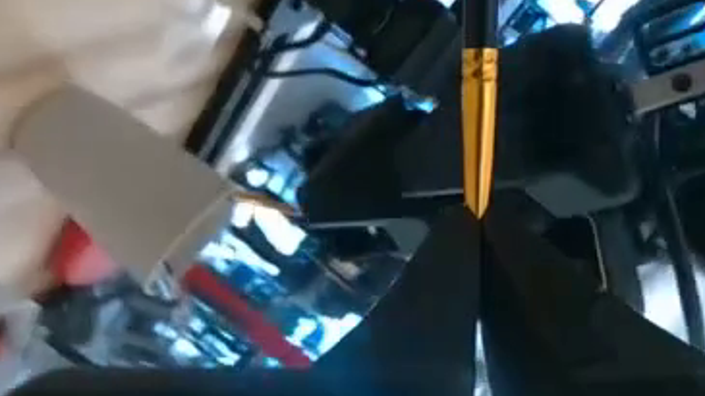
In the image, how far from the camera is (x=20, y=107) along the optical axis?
0.38 meters

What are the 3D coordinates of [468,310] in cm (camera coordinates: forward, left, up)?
(7.0, -1.3, -1.2)

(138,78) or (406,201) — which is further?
(138,78)

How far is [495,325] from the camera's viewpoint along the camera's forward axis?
8.5 cm

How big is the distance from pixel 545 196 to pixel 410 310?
0.435ft

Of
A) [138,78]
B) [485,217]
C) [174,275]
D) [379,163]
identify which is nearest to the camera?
[485,217]

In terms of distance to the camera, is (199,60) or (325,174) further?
(199,60)

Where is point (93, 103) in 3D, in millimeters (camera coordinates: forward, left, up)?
(403, 158, 59)

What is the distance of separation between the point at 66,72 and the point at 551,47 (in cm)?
31.9

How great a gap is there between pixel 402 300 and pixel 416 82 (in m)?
0.48

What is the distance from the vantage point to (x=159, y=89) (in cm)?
52.3

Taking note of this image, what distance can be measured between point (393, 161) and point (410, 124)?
19 mm

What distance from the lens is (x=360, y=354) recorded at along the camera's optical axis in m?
0.06

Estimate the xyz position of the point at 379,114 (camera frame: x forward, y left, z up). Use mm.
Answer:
(218, -10, 29)

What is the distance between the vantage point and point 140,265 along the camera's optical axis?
15.07 inches

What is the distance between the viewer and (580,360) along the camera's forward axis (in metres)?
0.06

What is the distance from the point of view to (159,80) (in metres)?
0.51

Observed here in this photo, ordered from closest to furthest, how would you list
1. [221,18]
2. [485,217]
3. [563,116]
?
[485,217] → [563,116] → [221,18]

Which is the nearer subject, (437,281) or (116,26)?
(437,281)

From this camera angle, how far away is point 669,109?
0.609 feet

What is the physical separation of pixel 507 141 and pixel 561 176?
2.0 centimetres

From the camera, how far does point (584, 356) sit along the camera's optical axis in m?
0.06

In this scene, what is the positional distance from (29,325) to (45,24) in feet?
0.59
